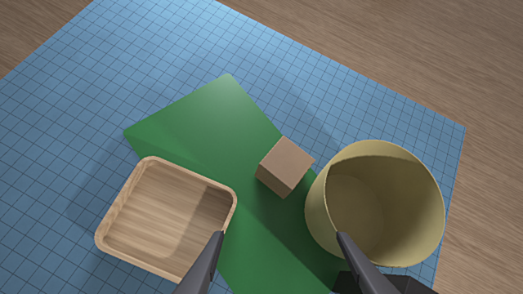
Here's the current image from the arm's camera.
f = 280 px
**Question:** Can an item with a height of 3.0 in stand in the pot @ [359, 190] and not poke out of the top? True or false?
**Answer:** true

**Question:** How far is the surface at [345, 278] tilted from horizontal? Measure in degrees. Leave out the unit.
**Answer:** 90

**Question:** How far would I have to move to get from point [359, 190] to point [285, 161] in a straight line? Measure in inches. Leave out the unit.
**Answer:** 5.7

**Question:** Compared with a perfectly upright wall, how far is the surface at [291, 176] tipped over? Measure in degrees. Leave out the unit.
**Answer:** 90

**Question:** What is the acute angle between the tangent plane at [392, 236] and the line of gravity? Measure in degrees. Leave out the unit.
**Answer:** 9

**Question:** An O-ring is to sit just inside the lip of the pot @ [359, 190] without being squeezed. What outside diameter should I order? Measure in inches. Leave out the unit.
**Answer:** 5.7

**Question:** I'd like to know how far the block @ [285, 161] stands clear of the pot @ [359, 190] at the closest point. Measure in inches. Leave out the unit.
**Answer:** 0.6

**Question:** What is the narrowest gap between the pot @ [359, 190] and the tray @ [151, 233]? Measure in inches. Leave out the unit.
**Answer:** 3.8

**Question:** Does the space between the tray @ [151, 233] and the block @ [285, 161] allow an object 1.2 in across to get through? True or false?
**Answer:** true

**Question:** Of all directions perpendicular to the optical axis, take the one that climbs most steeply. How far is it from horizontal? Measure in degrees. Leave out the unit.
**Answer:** 24

